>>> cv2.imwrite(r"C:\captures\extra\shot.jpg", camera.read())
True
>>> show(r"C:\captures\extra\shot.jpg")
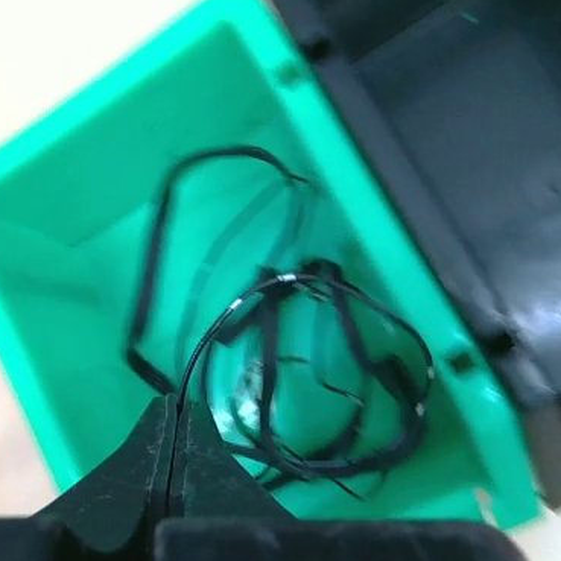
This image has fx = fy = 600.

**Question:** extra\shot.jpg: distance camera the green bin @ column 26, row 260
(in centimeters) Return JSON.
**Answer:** {"value_cm": 20.9}

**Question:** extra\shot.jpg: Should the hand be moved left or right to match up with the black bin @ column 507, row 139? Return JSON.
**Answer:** {"value": "right"}

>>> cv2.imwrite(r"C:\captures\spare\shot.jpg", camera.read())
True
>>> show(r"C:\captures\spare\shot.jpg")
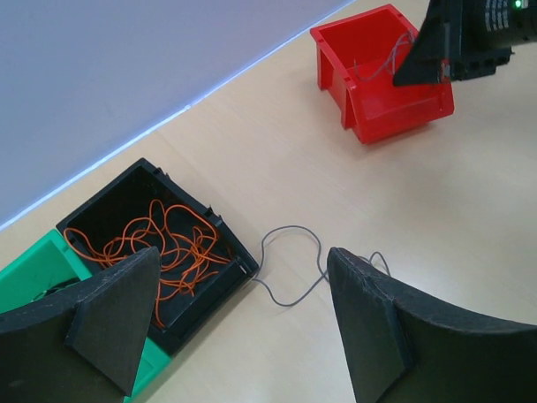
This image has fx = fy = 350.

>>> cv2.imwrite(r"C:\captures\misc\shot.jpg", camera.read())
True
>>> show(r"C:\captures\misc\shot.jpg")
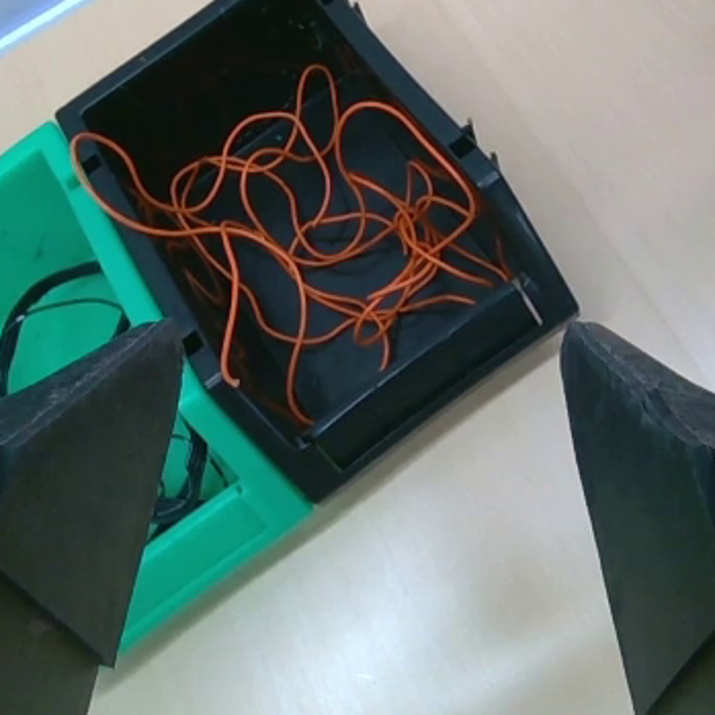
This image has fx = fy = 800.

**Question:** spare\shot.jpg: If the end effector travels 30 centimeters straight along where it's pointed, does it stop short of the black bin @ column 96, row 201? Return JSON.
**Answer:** {"value": false}

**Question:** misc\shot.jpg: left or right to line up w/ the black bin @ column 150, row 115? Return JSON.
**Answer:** {"value": "left"}

